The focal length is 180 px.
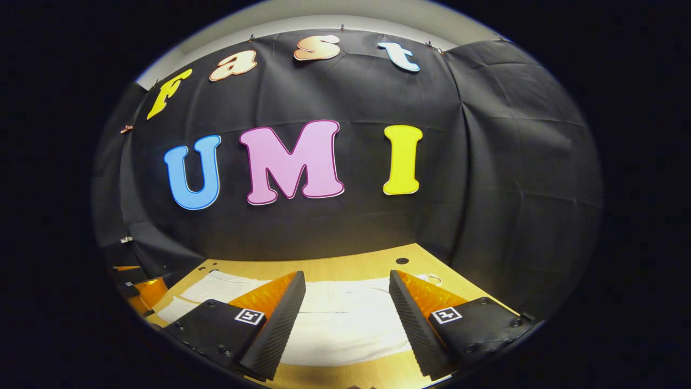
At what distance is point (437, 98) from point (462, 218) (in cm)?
69.2

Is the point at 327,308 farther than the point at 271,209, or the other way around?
the point at 271,209

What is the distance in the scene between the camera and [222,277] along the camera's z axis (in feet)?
1.55

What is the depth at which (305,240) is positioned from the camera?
2.126ft

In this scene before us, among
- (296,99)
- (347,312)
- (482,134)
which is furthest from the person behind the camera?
(482,134)

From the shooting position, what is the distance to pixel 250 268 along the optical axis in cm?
58.2

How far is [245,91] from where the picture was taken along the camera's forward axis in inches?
16.54

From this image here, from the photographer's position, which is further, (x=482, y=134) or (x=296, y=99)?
(x=482, y=134)

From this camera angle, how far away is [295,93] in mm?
472

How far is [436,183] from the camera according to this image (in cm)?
71.0

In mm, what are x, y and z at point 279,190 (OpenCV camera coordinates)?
(-231, -33, 560)

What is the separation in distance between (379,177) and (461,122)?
581 mm

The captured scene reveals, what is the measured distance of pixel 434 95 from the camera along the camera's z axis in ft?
1.90

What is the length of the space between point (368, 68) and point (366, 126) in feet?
0.98

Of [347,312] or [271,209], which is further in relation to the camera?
[271,209]

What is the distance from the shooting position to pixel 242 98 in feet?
1.40

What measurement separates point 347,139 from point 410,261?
610mm

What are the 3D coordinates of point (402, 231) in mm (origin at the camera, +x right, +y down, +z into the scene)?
(258, 169, 749)

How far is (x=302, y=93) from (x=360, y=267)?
2.544ft

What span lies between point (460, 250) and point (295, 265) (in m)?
0.84

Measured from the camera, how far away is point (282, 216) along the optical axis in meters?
0.59

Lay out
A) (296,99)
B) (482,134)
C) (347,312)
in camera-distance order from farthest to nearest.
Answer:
(482,134) > (296,99) > (347,312)

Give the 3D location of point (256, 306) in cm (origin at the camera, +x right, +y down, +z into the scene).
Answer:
(-5.6, 7.6, 7.7)
